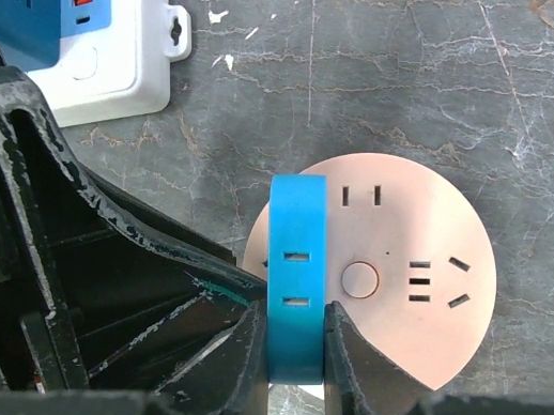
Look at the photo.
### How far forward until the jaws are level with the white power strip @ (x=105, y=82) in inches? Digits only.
4.7

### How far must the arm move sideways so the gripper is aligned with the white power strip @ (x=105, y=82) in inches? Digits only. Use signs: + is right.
-3.6

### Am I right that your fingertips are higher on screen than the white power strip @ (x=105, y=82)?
no

